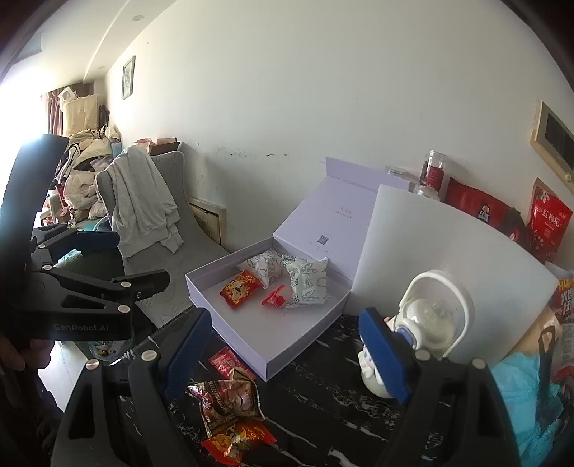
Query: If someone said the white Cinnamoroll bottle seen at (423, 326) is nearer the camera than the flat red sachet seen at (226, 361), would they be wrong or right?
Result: right
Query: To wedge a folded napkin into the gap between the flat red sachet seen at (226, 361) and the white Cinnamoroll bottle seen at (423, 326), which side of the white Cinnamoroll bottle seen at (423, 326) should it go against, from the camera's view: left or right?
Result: left
